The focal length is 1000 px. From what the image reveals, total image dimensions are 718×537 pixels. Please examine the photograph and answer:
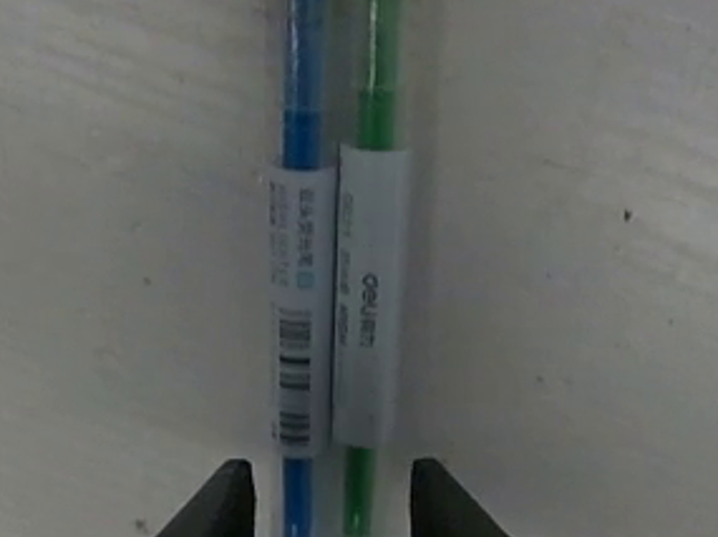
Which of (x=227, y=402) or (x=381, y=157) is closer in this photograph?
(x=381, y=157)

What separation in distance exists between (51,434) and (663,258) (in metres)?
0.11

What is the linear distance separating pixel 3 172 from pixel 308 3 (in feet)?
0.18

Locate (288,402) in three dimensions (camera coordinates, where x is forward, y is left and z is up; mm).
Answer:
(154, 11, -21)

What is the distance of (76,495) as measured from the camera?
6.94 inches

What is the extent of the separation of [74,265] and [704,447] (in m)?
0.10

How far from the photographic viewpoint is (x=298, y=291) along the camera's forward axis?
14.5 centimetres

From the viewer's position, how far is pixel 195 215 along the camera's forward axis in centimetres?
15.1

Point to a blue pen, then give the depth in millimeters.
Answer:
(306,190), 139 millimeters

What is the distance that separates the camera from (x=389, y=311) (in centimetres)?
14.7

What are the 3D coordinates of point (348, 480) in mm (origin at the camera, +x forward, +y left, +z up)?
(162, 2, -35)

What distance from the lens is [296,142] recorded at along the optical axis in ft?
0.45

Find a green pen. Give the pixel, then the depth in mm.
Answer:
(381, 139), 138 mm

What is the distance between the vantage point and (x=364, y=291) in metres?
0.14

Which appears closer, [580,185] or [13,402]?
[580,185]

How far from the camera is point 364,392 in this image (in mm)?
153

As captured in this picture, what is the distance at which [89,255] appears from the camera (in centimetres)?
15.5

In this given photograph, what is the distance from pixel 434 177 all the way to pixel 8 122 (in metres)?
0.06
